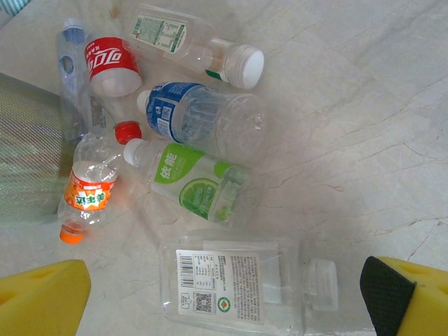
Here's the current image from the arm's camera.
Question: If the wrist camera were aimed at the larger bottle seen at column 159, row 33, which way should it pan to aim at the orange label seen at column 86, row 196, right or left?
a) right
b) left
Answer: b

Question: If you pull the orange label seen at column 86, row 196 toward the centre of the photo, on which side of it are you, left or right?
a) right
b) left
Answer: a

Question: Going from the bottom of the image toward the top, which do you get to later: the larger bottle seen at column 159, row 33 or the white label seen at column 220, row 285?
a) the larger bottle
b) the white label
Answer: a

